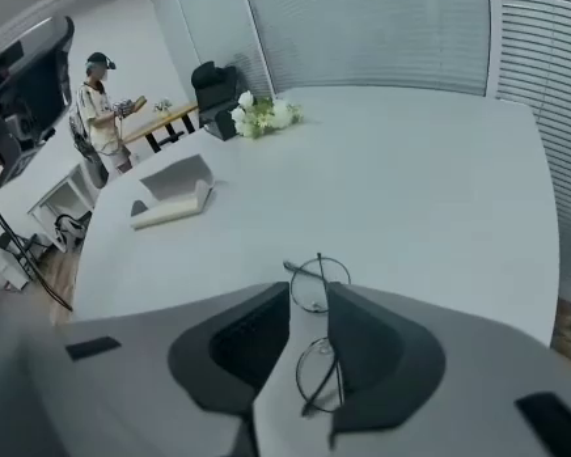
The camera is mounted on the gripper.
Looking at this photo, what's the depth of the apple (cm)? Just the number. not found
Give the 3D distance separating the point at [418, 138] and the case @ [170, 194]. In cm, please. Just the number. 51.6
